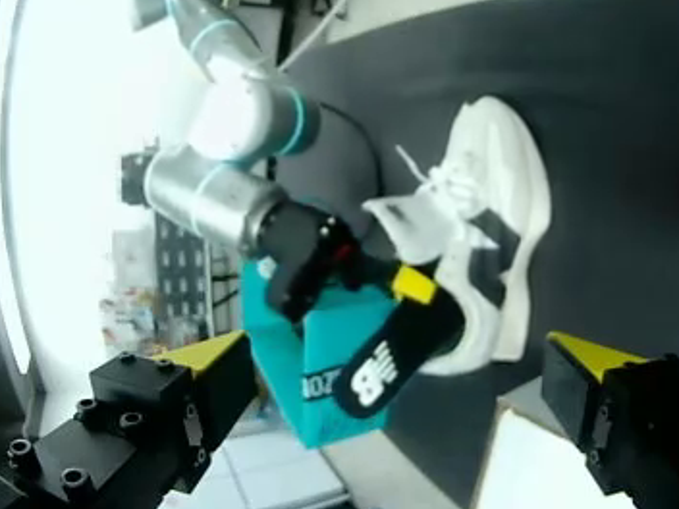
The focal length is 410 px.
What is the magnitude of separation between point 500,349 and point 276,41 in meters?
3.338

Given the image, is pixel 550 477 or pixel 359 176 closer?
pixel 550 477

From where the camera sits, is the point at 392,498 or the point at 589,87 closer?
the point at 589,87

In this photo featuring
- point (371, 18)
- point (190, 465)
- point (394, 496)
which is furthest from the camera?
point (394, 496)

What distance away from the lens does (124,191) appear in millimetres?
2607

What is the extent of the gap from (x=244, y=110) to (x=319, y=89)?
0.439 metres

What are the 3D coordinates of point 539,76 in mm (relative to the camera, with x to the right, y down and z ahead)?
(199, -177, 345)

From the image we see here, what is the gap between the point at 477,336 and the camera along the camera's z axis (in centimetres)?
37.6

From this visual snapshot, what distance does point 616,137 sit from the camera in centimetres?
28.2

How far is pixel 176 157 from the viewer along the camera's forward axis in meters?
0.479

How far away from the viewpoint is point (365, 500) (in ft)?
8.710

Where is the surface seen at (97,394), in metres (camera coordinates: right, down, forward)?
(-0.056, 0.034, 0.078)

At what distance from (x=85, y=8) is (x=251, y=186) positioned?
10.400 feet

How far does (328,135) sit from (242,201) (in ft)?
1.371

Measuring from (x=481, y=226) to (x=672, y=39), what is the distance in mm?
250

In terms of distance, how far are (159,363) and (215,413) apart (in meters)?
0.021

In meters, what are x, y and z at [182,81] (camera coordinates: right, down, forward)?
(-1.271, -1.276, 2.810)

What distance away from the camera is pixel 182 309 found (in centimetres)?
305.6

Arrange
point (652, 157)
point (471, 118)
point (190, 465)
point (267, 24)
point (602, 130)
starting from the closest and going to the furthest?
point (190, 465)
point (652, 157)
point (602, 130)
point (471, 118)
point (267, 24)

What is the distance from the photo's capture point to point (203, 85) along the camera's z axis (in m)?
2.889

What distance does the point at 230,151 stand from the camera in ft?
1.517

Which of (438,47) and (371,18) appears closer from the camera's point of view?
(438,47)

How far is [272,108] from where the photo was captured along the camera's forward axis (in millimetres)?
452
